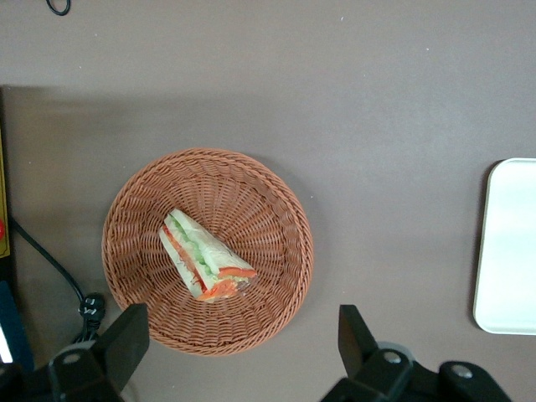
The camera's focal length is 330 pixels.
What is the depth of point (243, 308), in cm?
49.2
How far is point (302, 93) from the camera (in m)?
0.464
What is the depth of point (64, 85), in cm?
47.5
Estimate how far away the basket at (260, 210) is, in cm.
44.7
